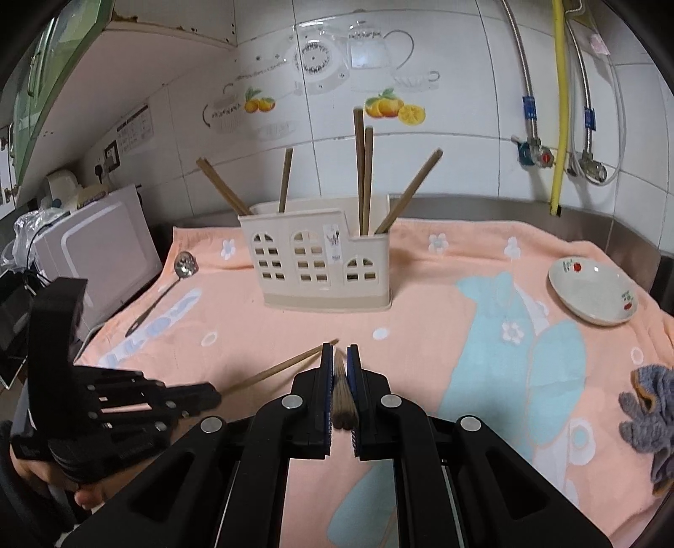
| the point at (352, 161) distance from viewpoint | 41.2 centimeters |
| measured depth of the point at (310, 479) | 16.7 centimeters |
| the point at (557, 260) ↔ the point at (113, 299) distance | 88.1 centimeters |
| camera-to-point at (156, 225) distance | 56.4 centimeters |
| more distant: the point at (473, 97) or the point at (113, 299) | the point at (113, 299) |
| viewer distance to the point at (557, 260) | 32.9 centimeters |
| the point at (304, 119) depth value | 38.4 centimeters |
